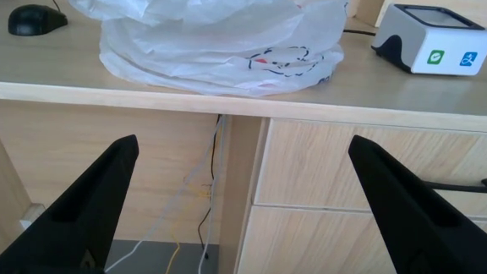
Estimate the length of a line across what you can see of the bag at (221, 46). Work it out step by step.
Real size ≈ 25.9 cm
Endpoints: (100, 46), (339, 46)
Size in pixels = 339 - 100 = 239 px
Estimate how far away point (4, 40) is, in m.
0.363
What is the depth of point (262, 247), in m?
0.416
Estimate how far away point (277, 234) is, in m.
0.400
